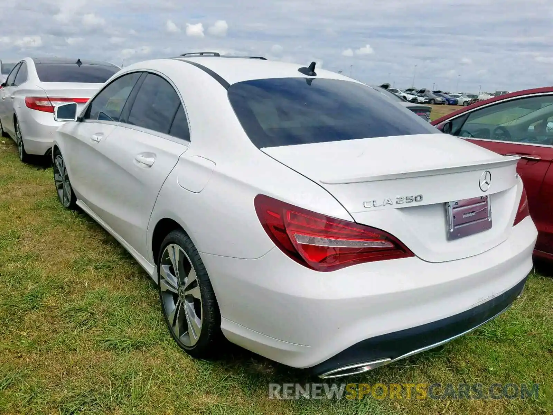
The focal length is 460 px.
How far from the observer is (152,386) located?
2258mm

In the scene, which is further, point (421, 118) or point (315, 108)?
point (421, 118)

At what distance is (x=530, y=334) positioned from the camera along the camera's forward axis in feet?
9.28

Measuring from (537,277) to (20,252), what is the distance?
4.08 metres

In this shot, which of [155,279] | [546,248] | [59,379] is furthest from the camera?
[546,248]

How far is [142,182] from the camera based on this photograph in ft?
8.96

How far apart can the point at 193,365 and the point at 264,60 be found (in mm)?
2066

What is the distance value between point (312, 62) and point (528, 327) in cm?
217

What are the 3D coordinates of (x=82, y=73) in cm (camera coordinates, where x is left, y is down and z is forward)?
(273, -188, 653)

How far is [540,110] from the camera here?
3.63m

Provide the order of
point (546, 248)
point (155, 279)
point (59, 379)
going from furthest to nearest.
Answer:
point (546, 248) > point (155, 279) > point (59, 379)

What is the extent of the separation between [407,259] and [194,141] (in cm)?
125

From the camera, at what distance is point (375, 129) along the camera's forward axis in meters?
2.45

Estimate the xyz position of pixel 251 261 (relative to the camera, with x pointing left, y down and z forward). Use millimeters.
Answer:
(99, 219, 1863)

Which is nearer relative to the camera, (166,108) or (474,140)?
(166,108)

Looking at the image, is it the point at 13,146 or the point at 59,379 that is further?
the point at 13,146

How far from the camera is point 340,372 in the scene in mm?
1844

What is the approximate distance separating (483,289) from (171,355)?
5.22 feet

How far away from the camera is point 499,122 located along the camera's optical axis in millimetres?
3893

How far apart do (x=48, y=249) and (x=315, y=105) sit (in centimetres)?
260

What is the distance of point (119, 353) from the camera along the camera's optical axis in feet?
8.19

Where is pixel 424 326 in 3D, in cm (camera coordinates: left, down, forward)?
(-59, 48, 185)

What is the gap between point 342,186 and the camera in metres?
1.76
